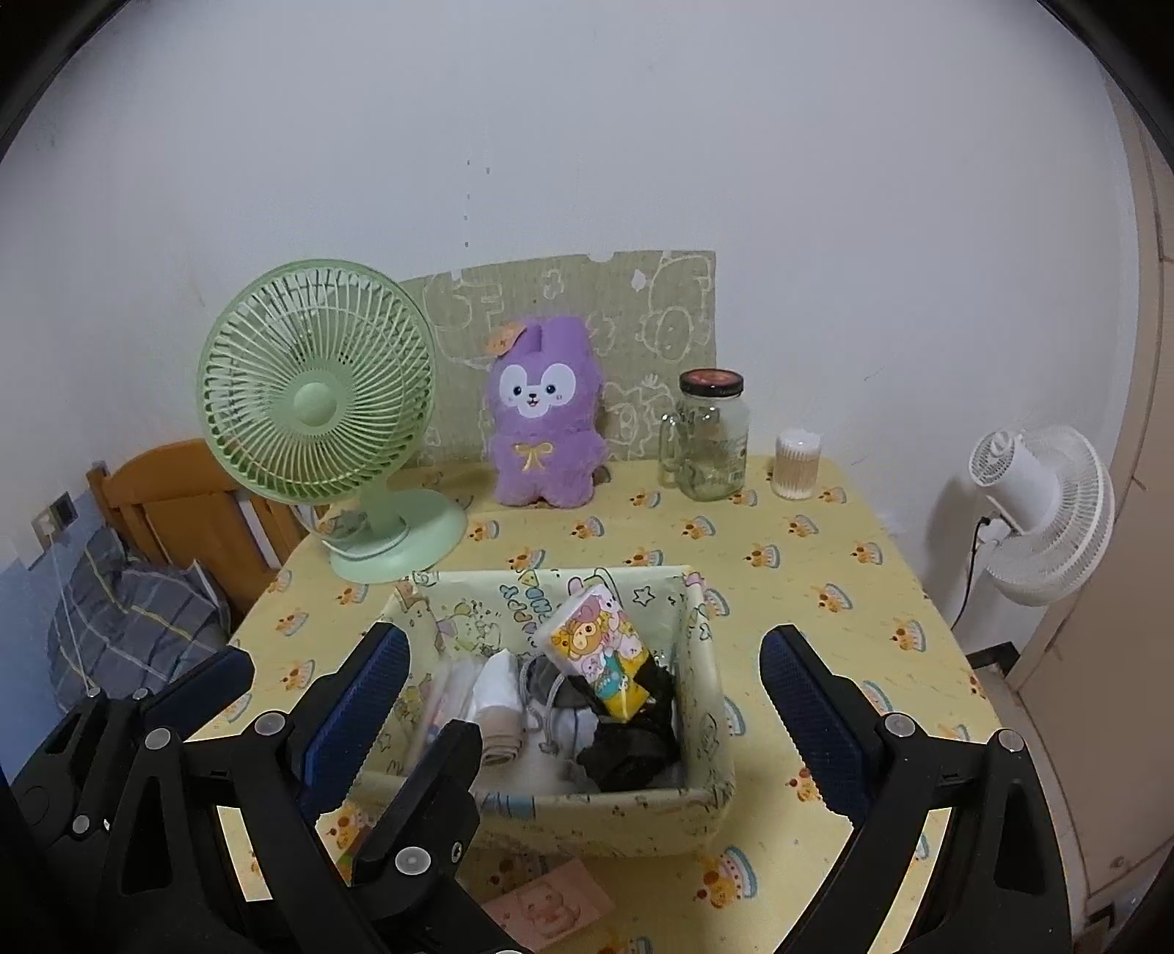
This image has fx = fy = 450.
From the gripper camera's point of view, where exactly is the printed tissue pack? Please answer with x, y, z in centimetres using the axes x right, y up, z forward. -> (1.0, -7.9, 23.9)
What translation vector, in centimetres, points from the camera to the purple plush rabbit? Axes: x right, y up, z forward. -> (-4.3, 9.0, 48.4)
